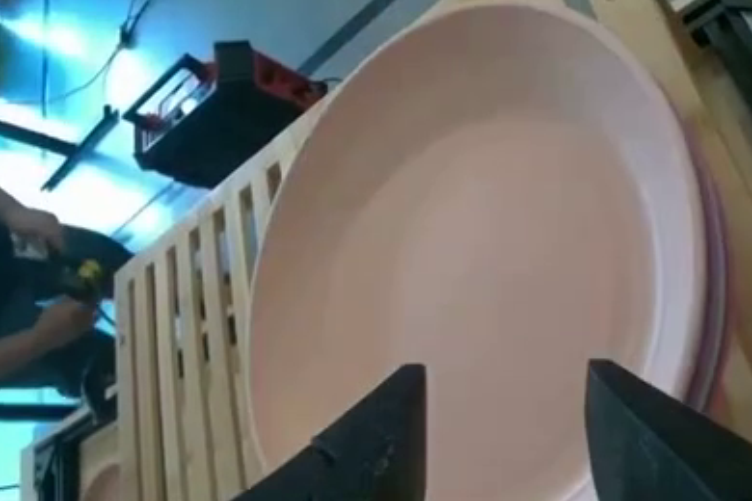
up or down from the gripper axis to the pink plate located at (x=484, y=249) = Down.
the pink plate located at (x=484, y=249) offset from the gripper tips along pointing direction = 145 mm.
